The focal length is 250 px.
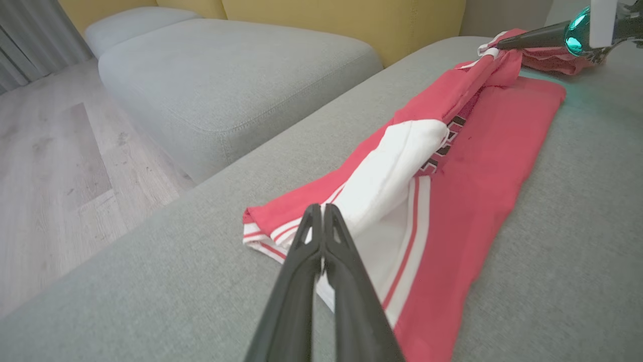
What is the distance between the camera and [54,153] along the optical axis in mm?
1160

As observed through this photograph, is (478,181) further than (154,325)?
Yes

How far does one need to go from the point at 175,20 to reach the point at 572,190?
1.72 m

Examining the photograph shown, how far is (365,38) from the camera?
726 mm

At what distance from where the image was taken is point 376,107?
1.174 ft

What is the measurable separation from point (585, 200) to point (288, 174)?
11.49 inches

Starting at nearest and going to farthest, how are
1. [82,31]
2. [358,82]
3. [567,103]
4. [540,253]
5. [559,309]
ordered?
[559,309] → [540,253] → [567,103] → [358,82] → [82,31]

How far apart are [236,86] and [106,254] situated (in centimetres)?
39.4

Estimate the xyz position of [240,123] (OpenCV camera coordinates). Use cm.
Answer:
(-15.4, -12.9, 46.7)

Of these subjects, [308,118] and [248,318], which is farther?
[308,118]

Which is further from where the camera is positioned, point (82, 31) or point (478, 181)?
point (82, 31)

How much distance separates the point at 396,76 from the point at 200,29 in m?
0.82

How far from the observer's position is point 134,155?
1045 mm

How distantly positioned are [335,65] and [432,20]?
31.9 cm

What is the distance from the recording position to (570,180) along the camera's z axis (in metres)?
0.23

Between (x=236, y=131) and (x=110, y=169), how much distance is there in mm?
900

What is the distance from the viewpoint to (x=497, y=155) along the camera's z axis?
246 millimetres

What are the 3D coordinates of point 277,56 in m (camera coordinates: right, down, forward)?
(-0.107, -0.329, 0.595)

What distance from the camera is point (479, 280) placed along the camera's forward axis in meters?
0.18

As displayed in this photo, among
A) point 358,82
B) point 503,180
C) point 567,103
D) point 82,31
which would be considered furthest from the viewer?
point 82,31

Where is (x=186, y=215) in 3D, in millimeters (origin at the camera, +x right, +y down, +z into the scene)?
(-151, 27, 273)

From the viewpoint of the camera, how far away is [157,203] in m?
0.82

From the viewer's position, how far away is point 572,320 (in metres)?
0.16
